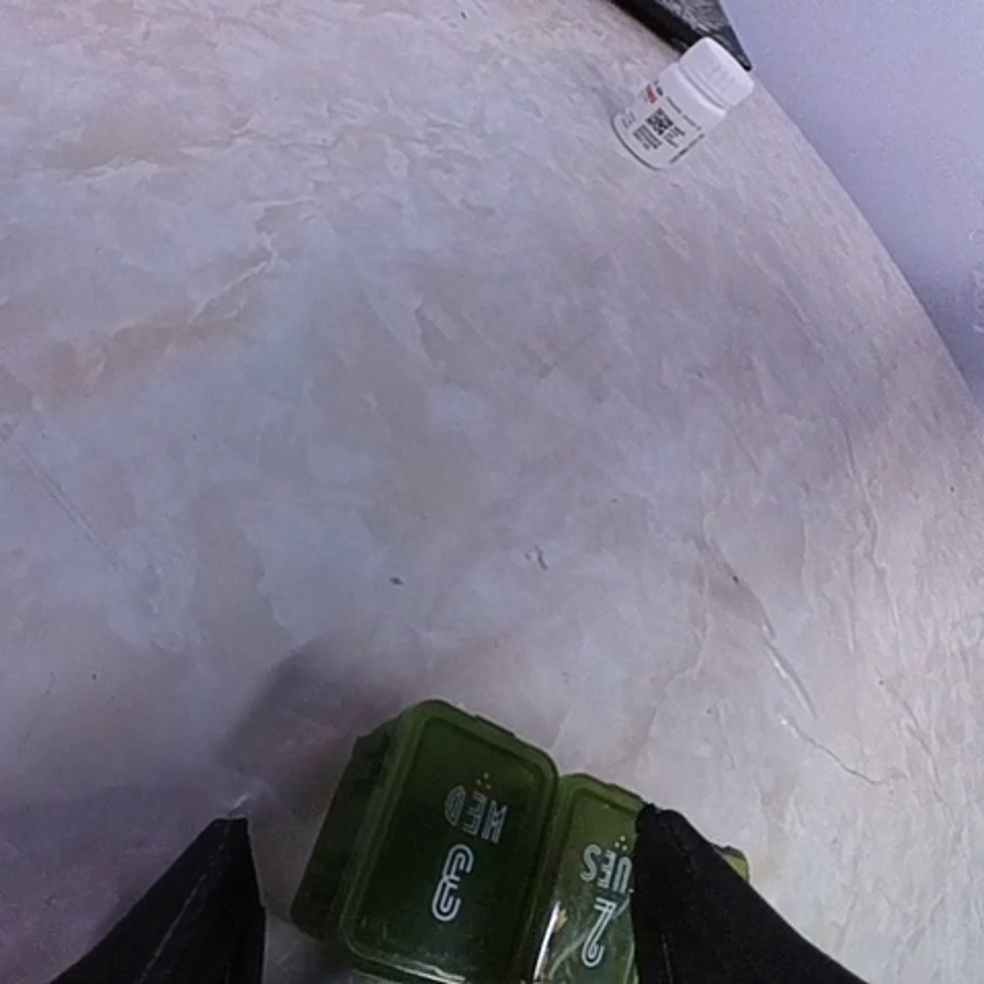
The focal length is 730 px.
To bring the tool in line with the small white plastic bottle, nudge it right.
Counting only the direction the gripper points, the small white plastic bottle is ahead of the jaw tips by 232mm.
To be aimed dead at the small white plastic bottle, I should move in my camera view up.
